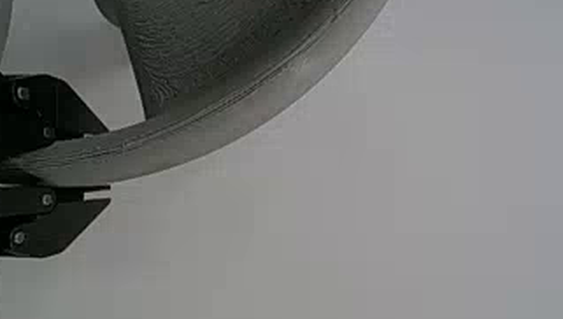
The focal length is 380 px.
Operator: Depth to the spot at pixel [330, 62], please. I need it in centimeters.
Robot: 11.9cm.
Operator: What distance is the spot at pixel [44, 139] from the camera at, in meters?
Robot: 0.114m.
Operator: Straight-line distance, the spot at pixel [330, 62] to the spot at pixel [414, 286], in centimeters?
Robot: 24.4cm.
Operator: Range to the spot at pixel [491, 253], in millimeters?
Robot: 299mm.
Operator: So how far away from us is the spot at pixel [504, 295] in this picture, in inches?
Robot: 11.7in.
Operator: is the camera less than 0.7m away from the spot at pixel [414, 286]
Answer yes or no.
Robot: Yes.
